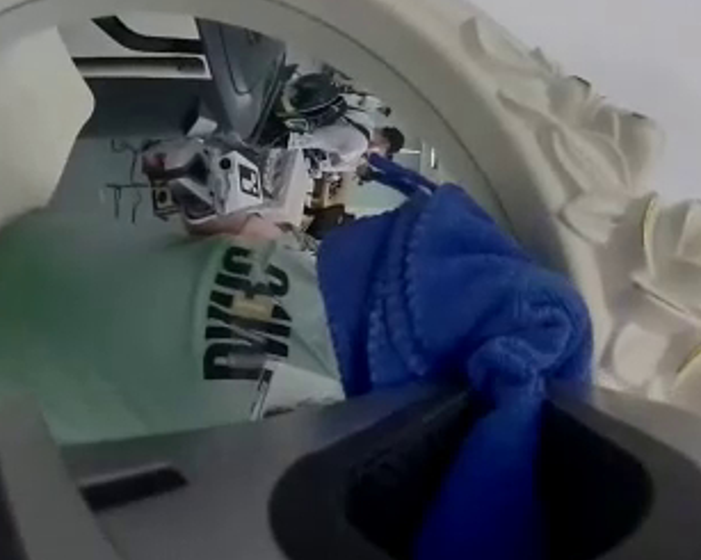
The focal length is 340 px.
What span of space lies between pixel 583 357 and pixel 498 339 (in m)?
0.028

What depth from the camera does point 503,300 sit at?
0.332 ft

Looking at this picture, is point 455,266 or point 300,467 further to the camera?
point 455,266

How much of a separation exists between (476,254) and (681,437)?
0.260 ft

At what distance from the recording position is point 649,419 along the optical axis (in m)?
0.062

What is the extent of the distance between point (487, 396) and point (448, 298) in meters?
0.033

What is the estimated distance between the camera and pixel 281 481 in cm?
6.7

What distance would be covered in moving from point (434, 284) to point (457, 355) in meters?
0.024

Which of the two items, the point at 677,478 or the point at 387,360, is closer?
the point at 677,478

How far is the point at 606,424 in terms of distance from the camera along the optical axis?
6.7 centimetres

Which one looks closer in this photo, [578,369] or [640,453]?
[640,453]

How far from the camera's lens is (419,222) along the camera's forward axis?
116mm

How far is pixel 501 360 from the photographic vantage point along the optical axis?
0.095m

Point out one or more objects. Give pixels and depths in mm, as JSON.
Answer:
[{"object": "blue cloth", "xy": [446, 280], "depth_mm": 110}]

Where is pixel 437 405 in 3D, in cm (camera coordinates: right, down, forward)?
(2.2, 3.5, 9.4)

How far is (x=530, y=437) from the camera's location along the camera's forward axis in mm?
88

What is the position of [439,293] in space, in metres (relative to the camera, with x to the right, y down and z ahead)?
(0.028, 0.005, 0.111)

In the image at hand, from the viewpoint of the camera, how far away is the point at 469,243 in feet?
0.362
